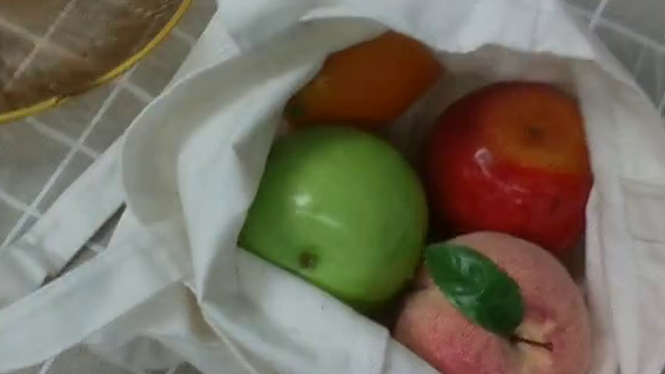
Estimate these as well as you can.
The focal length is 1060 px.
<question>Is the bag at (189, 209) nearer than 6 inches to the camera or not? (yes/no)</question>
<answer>No.</answer>
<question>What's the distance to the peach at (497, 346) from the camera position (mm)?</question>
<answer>387 millimeters.</answer>
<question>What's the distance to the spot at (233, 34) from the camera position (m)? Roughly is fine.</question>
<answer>0.37 meters.</answer>
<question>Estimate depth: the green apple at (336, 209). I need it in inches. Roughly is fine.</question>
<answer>16 inches.</answer>
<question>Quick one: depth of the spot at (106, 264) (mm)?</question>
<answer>395 millimeters.</answer>
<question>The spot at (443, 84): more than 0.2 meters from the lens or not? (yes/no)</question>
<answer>Yes.</answer>
